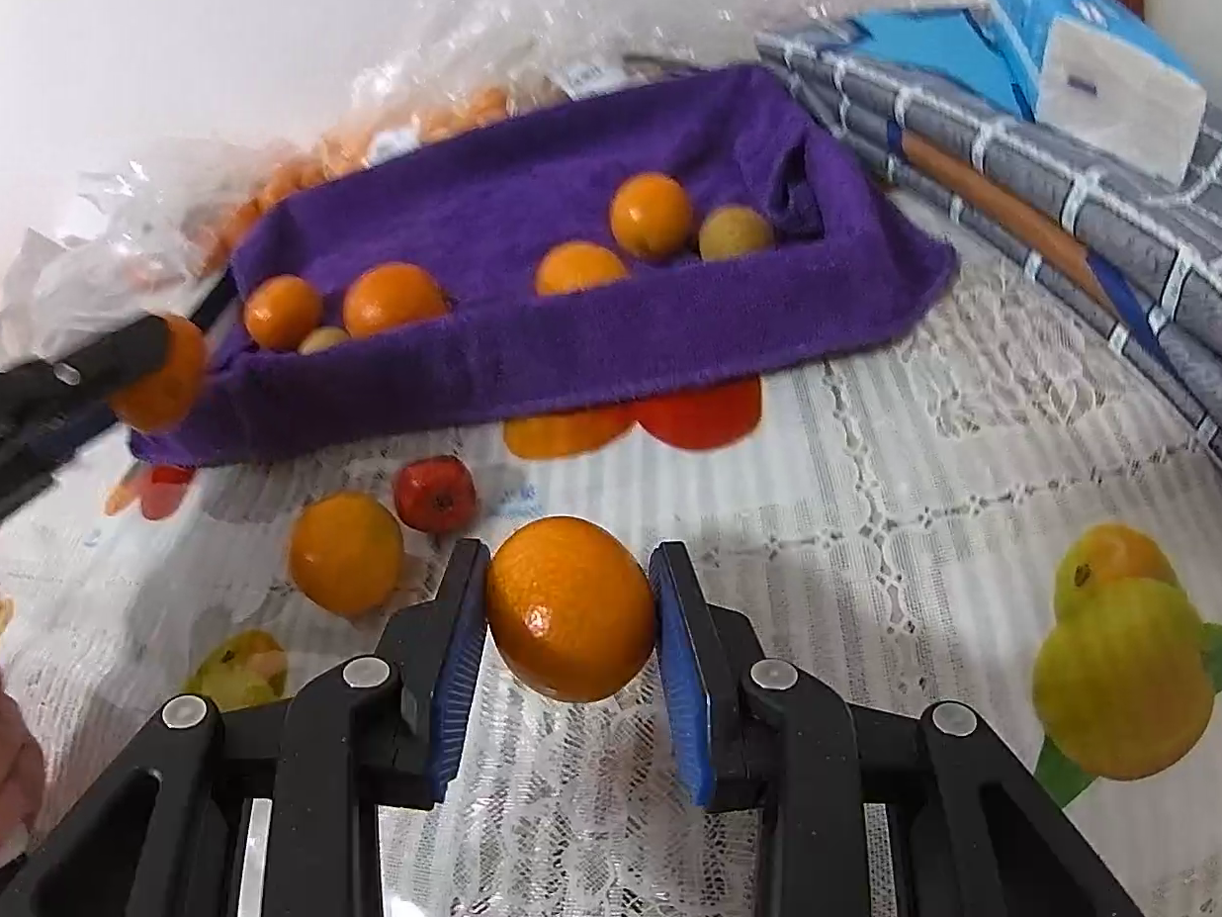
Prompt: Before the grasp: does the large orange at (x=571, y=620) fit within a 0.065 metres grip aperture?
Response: Yes.

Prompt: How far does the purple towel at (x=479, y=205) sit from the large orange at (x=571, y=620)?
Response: 0.283 metres.

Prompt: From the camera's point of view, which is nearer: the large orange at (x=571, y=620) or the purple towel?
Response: The large orange.

